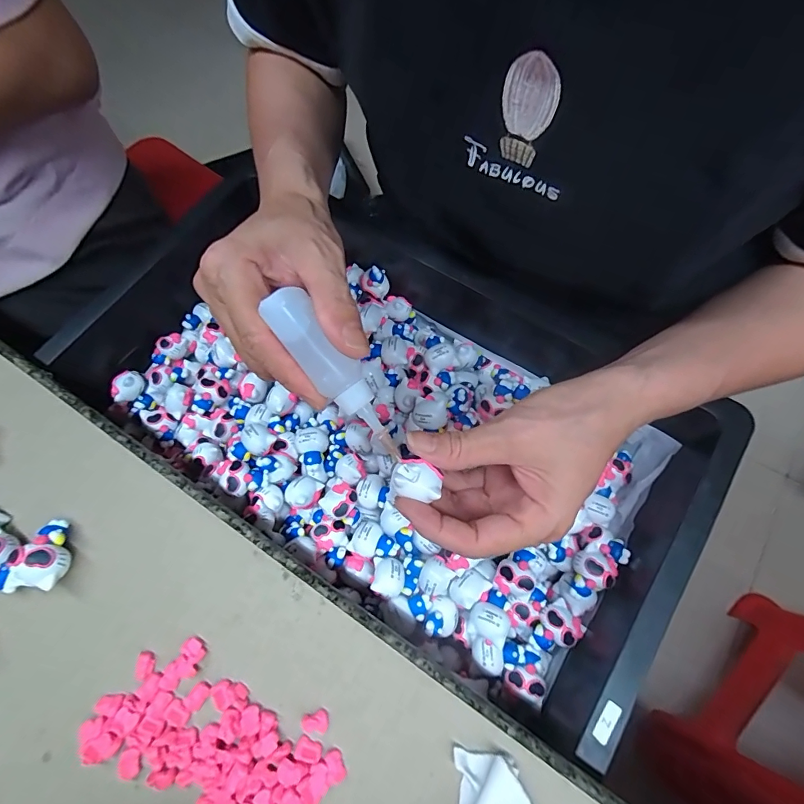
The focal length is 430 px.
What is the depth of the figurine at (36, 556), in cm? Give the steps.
Endpoints: (48, 522), (48, 591)
Actual size ≈ 3.7 cm
Size in the image = 591 - 522 = 69 px
Depth = focal length * actual size / size in the image = 430 * 3.7 / 69 = 23.1 cm
